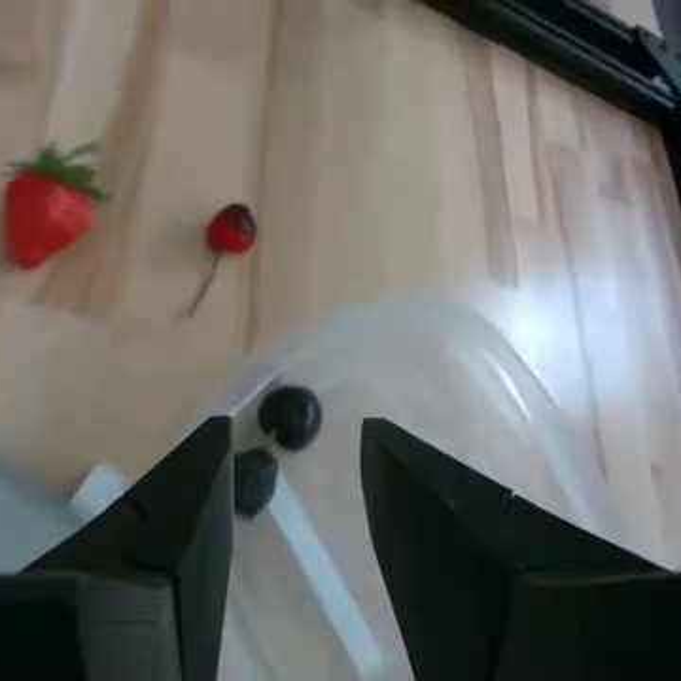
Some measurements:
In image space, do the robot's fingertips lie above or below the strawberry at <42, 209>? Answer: below
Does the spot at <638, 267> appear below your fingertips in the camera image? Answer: no
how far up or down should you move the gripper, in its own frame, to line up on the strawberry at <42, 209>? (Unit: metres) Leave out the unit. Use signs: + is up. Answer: 0.023
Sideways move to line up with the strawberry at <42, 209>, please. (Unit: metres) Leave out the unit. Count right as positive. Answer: -0.084
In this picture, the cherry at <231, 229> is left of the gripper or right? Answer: left
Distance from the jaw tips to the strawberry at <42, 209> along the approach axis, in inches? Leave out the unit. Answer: 4.7
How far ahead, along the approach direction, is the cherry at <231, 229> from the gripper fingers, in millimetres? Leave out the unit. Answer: 160
